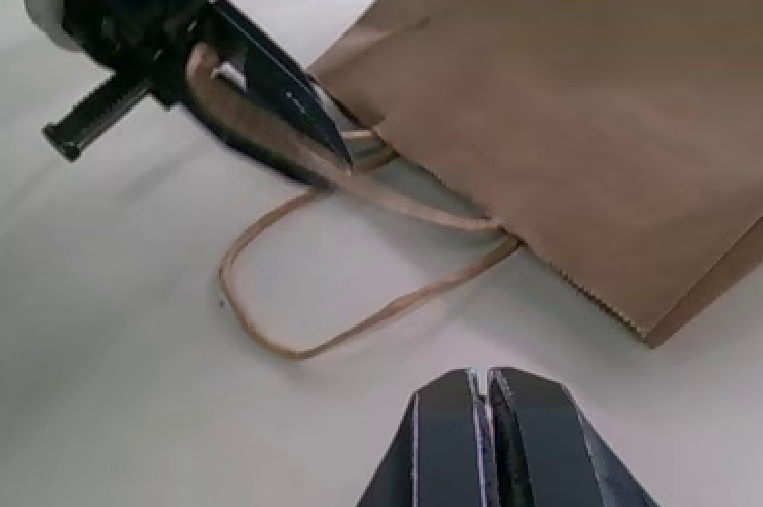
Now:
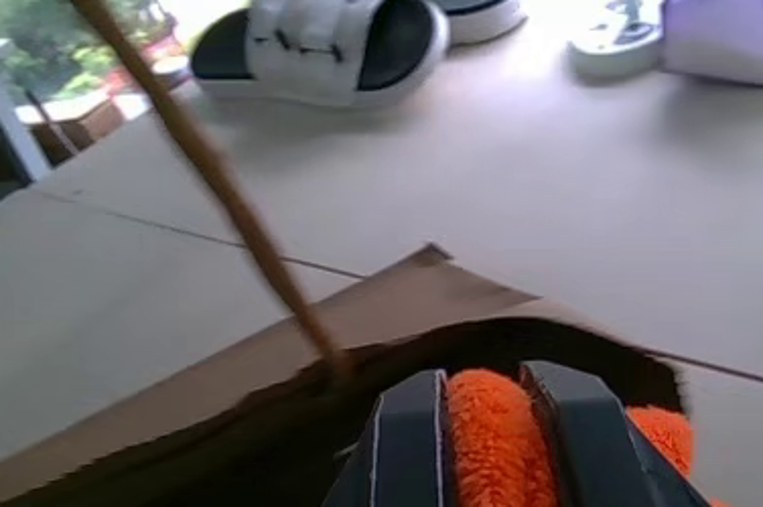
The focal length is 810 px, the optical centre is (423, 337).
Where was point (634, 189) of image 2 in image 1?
out of view
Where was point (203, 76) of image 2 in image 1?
out of view
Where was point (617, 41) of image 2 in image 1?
out of view
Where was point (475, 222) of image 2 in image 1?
out of view
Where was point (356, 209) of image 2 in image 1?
out of view
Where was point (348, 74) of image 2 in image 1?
out of view
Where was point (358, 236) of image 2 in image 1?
out of view
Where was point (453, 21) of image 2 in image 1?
out of view
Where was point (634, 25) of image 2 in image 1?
out of view
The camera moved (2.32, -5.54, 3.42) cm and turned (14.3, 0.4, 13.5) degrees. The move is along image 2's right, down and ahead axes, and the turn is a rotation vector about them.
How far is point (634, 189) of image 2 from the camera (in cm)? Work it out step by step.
Same point in image 1: out of view, so can't triangulate
Depth by eye: about 40.4 cm
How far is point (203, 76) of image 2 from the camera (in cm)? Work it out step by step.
Same point in image 1: out of view, so can't triangulate
Depth by eye: about 65.2 cm
